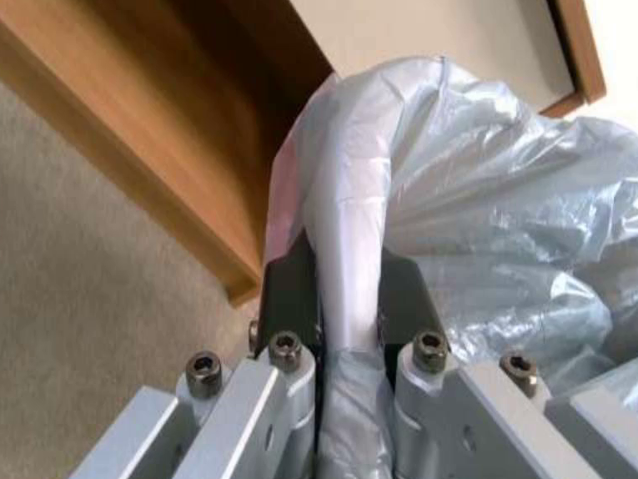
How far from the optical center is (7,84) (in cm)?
38.3

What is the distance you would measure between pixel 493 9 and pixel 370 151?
22.5 centimetres

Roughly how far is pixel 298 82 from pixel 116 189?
0.340 m

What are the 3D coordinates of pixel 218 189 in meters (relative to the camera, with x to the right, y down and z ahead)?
(-0.123, -0.046, 0.492)

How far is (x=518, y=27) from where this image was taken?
0.958 feet

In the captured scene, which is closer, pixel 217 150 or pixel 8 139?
pixel 8 139

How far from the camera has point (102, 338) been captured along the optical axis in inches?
15.67

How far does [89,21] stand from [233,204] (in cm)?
21.3

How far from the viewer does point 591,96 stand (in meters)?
0.306

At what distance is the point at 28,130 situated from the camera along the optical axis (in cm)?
39.0

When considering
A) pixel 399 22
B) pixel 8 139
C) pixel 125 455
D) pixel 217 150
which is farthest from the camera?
pixel 217 150

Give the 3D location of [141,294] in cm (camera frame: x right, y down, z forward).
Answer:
(-20.0, 4.7, 44.6)

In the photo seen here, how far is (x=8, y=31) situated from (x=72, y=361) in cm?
22.6

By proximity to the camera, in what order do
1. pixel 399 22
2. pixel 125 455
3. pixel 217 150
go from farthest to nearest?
pixel 217 150 > pixel 399 22 > pixel 125 455

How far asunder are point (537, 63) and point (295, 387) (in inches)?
11.71

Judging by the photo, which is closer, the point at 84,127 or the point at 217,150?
the point at 84,127

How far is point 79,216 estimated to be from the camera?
0.410 metres

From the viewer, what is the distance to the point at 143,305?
44.4 cm

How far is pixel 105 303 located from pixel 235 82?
29.5 centimetres

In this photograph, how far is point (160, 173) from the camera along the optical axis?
16.80 inches

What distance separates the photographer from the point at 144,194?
45.8 cm

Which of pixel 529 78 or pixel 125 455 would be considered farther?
pixel 529 78

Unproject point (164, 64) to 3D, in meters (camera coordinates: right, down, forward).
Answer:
(-0.184, -0.156, 0.474)
